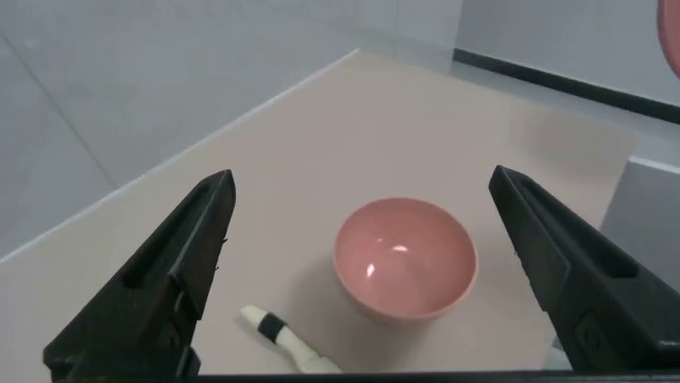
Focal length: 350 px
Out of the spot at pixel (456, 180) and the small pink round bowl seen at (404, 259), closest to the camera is the small pink round bowl seen at (404, 259).
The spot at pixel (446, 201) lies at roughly 52.3 cm from the camera.
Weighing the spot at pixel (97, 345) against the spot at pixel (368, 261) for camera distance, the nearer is the spot at pixel (97, 345).
